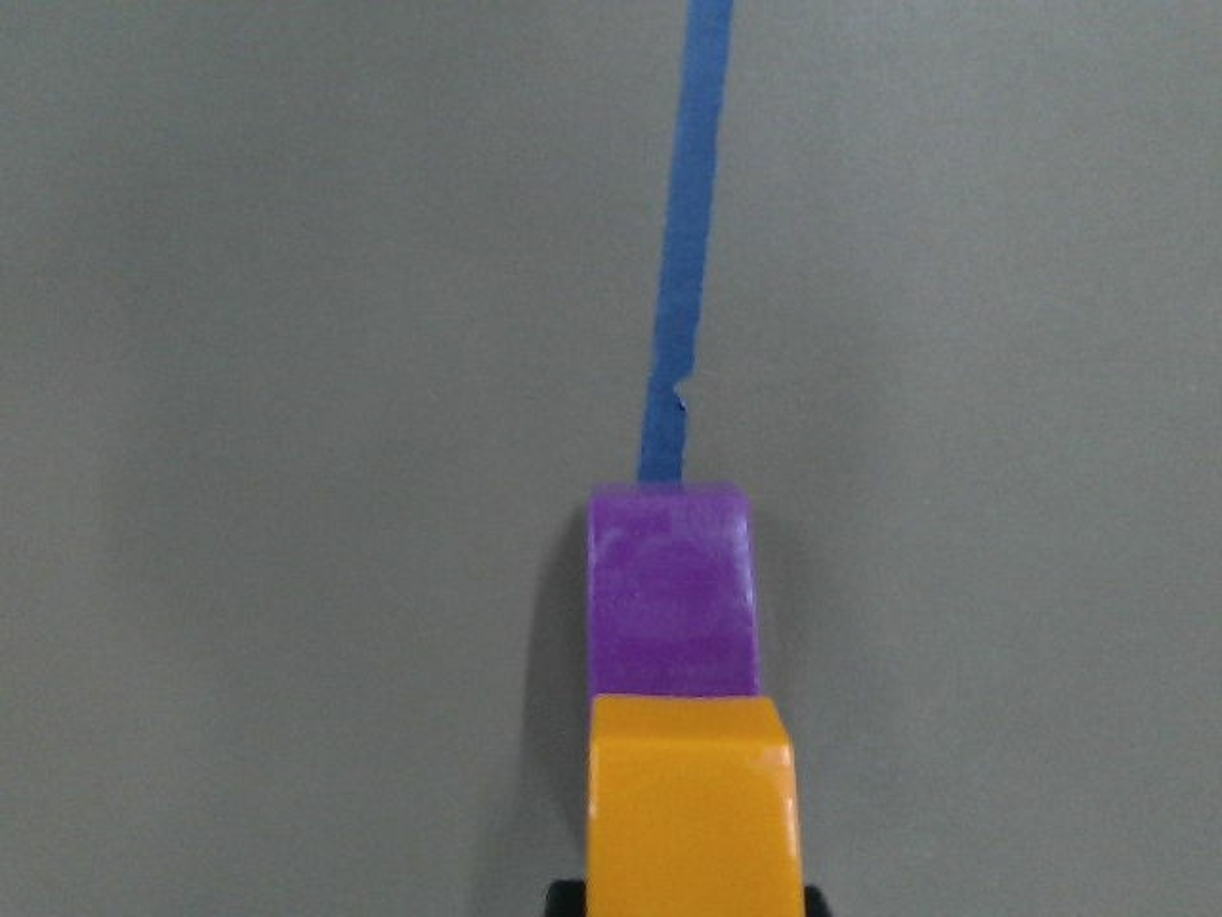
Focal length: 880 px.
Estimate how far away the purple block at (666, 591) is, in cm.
16.8
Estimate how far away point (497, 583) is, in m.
0.197
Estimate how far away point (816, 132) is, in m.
0.196
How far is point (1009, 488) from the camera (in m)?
0.196
